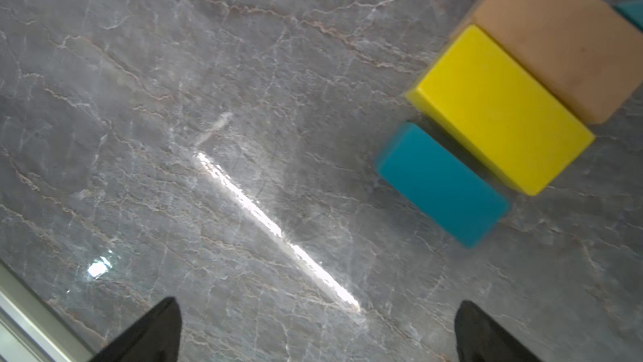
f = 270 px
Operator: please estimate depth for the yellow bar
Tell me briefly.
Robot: Maybe 102 mm.
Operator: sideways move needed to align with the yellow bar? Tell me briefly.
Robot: 69 mm to the right, approximately.
